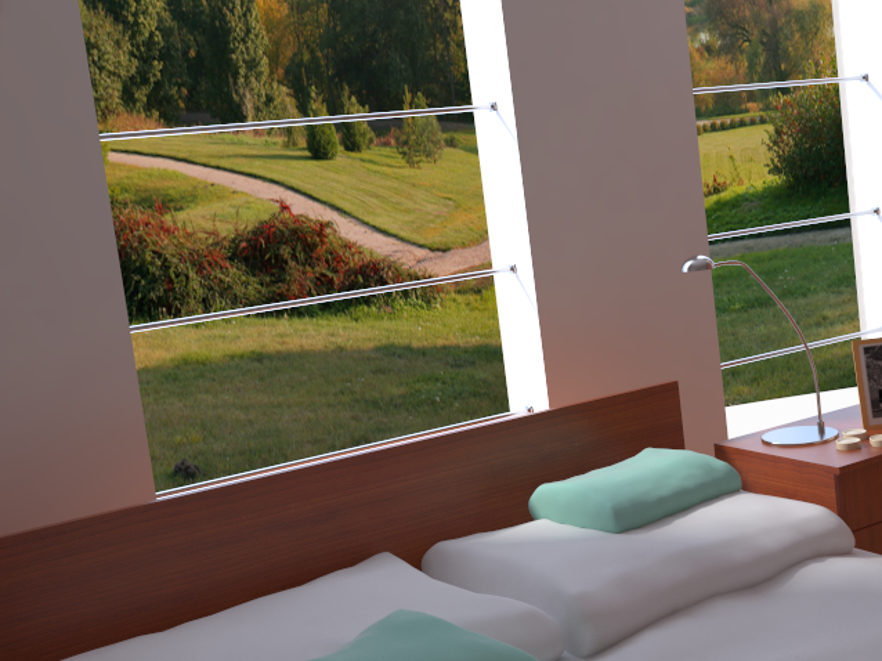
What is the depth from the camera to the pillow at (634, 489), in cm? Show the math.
Edges: (534, 519), (713, 457)
Real span across the view ≈ 36.5 cm
Span in the image = √((713 - 534)² + (519 - 457)²) = 189 px
Focal length ≈ 1230 px
Depth = focal length · real span / span in the image = 1230 · 36.5 / 189 = 237.5 cm
